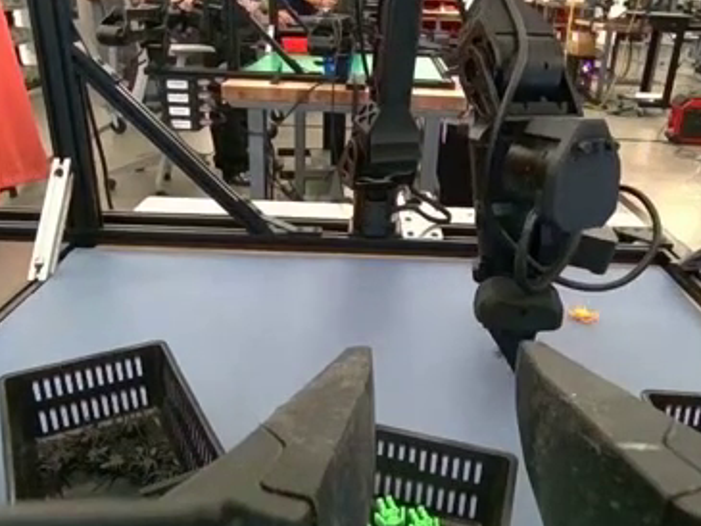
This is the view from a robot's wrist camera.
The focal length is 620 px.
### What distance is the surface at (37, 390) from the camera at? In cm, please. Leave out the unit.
44.8

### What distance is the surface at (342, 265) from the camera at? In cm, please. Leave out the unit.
74.4

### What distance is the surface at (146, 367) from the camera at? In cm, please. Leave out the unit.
48.1

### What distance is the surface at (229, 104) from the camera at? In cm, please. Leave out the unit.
203.4

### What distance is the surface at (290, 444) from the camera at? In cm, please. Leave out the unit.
7.0

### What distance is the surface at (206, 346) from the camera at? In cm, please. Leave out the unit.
57.8

